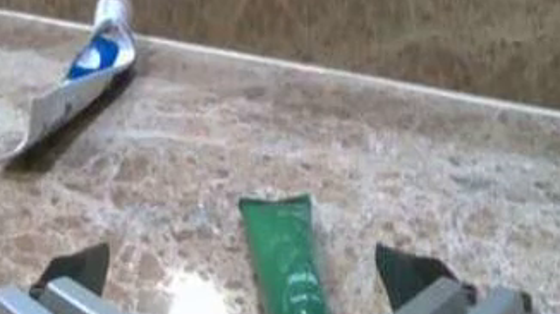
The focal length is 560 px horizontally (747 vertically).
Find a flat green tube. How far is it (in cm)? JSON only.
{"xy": [280, 258], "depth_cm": 25.2}
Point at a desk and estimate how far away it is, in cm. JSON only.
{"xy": [553, 225], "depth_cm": 28.2}
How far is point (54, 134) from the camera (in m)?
0.355
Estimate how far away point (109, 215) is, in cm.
29.6
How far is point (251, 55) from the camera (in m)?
0.423
